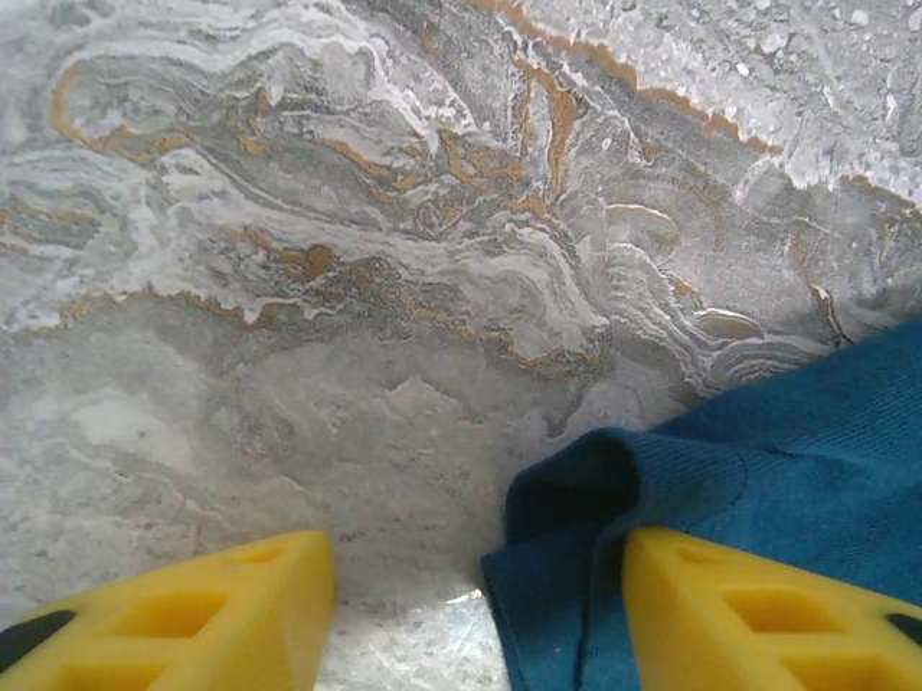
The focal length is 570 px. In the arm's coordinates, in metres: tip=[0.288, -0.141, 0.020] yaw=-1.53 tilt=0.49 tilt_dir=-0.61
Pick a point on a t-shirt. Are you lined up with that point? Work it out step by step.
T-shirt: at (793, 446)
Spot straight below the gripper: (463, 542)
Error right in the image: about 0.058 m
Error up in the image: about 0.016 m
Image right, in the arm's axes = (cos(yaw), sin(yaw)) = (cos(-1.53), sin(-1.53)) = (0.041, -0.999)
Image up, in the arm's axes = (-sin(yaw), cos(yaw)) = (0.999, 0.041)
Move = error right * image right + error up * image up = 0.058 * (0.041, -0.999) + 0.016 * (0.999, 0.041) = (0.018, -0.057) m
Target = tip + move = (0.288, -0.141) + (0.018, -0.057) = (0.306, -0.198) m
Distance to move = sqrt(0.018^2 + (-0.057)^2) = 0.060 m
Lined up (within 0.02 m)? 0.060 >= 0.02, so no
